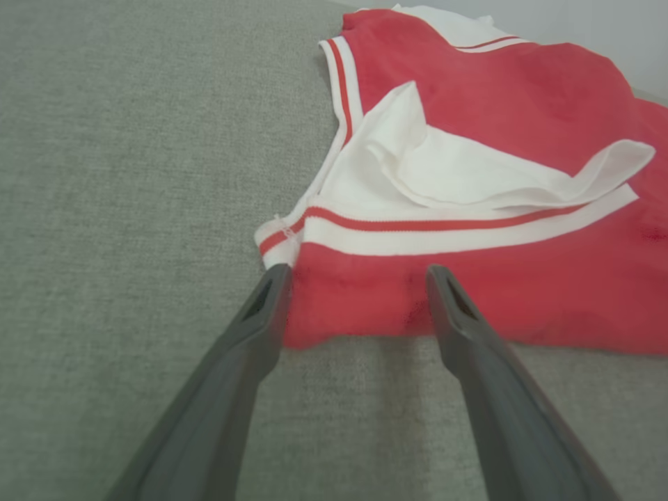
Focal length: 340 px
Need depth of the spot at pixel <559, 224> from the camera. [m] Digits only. 0.140
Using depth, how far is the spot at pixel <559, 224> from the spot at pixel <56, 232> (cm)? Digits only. 18.8
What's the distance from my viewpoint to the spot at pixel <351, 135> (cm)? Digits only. 15.0
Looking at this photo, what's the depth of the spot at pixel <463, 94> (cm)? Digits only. 19.2
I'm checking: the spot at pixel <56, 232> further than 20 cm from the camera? no
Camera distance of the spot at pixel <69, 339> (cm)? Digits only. 9.2
